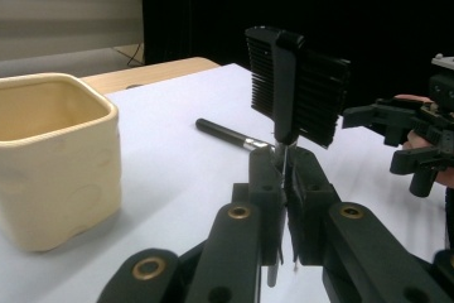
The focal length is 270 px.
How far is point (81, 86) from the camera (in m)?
0.216
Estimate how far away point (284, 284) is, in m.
0.242
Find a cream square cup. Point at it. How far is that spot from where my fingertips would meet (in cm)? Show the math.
Where the fingertips would meet: pixel (277, 169), depth ≈ 11.4 cm
Cream square cup: pixel (53, 167), depth ≈ 17.2 cm
Forward = object depth - fingertip depth = 17.2 - 11.4 = 5.8 cm
Right of the fingertips ≈ -13.7 cm
Down from the fingertips ≈ 0.2 cm
Straight-line distance = sqrt(forward^2 + right^2 + down^2) = sqrt(5.8^2 + (-13.7)^2 + 0.2^2) = 14.9 cm
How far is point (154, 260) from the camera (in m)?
0.058
